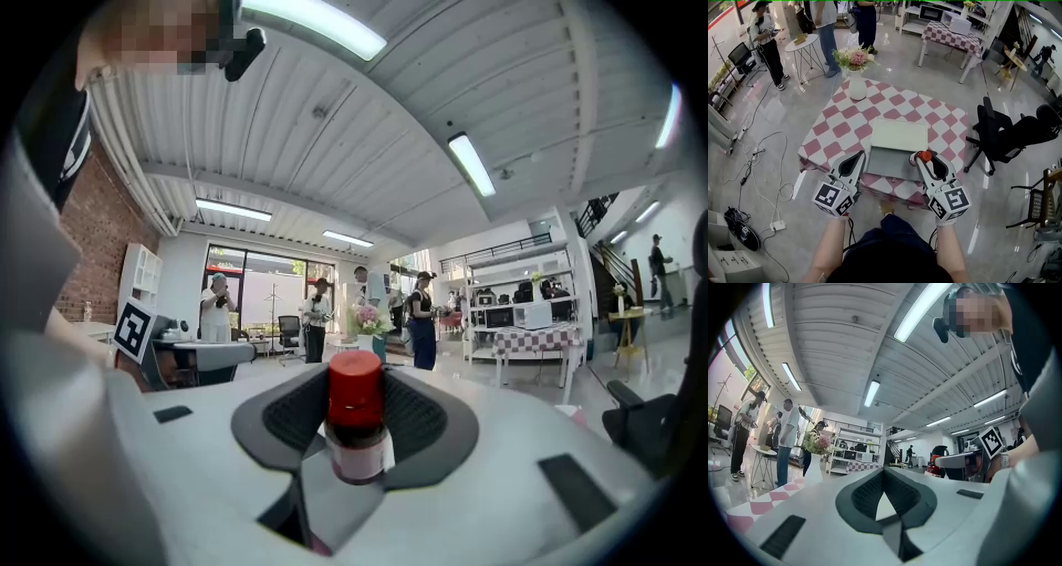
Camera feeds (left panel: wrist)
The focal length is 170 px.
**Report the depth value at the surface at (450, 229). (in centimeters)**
About 357.0 cm

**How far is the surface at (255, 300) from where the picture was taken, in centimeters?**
About 381.1 cm

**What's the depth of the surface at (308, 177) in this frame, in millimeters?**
About 2147 mm

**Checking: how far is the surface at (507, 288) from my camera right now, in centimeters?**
About 500.7 cm

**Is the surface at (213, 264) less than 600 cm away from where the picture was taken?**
Yes

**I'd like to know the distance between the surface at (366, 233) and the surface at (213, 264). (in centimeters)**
About 376.6 cm

